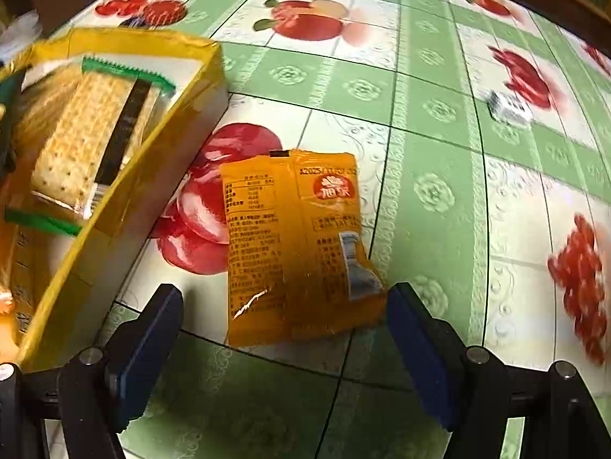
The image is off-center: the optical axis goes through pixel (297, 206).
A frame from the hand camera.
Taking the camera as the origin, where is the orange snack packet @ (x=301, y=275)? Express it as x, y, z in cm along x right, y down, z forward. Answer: (0.7, 2.8, 12.1)
